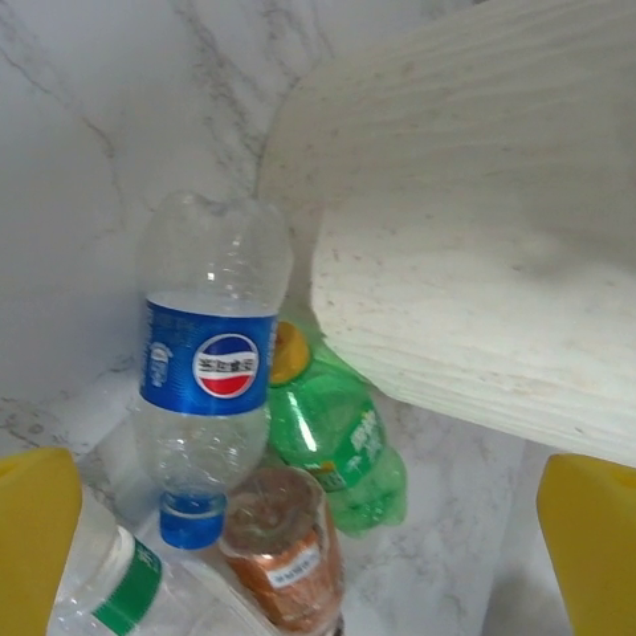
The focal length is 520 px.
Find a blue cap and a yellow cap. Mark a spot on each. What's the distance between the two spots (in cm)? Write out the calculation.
Blue cap: at (191, 517), depth ≈ 23.2 cm
Yellow cap: at (292, 358), depth ≈ 25.4 cm
Difference across the image ≈ 8.3 cm
Depth difference = 25.4 - 23.2 = 2.2 cm
Distance = √(difference across the image² + depth difference²) = √(8.3² + 2.2²) = 8.6 cm
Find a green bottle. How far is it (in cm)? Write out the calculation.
Location: (326, 427)
Edge pixels: (289, 464), (370, 398)
Apparent size = √((370 - 289)² + (464 - 398)²) = 104 px
True size ≈ 5.7 cm
Distance = focal length × true size / apparent size = 520 × 5.7 / 104 = 28.5 cm
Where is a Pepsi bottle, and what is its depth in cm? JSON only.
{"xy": [215, 261], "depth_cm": 20.3}
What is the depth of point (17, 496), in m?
0.077
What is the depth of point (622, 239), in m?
0.165
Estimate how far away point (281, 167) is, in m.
0.274
